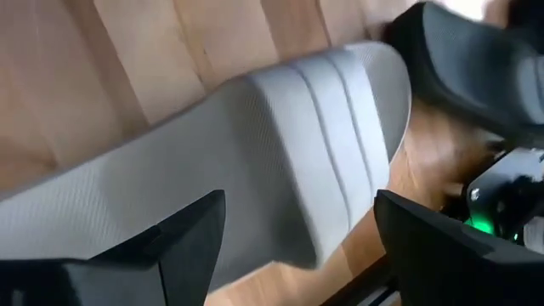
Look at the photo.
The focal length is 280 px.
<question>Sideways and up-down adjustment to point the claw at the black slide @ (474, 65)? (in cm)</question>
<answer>In the wrist camera view, aligning the jaws with the black slide @ (474, 65) takes a move of 16.4 centimeters right and 4.5 centimeters up.</answer>
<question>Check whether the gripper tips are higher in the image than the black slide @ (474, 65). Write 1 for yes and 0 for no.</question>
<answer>0.</answer>
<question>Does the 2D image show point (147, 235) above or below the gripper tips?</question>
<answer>In the 2D image, point (147, 235) is below the gripper tips.</answer>
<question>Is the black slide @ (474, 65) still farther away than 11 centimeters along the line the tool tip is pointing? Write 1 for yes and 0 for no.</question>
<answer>1</answer>
